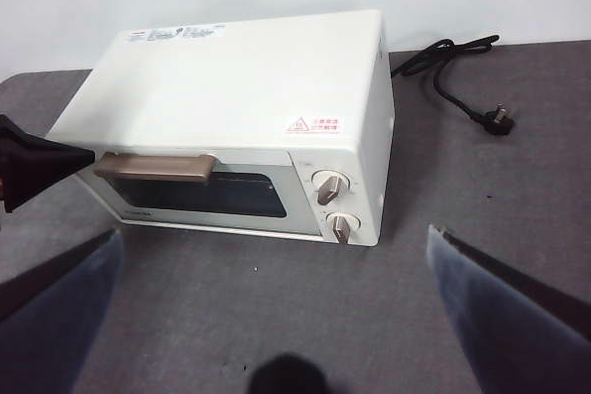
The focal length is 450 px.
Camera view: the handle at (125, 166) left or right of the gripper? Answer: left
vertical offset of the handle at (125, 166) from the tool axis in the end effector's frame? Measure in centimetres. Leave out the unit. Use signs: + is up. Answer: -10.5
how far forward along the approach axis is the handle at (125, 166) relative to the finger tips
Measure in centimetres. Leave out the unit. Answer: 30.9
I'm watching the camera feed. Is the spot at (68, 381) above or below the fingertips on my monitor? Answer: below
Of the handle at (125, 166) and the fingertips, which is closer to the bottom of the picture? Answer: the fingertips
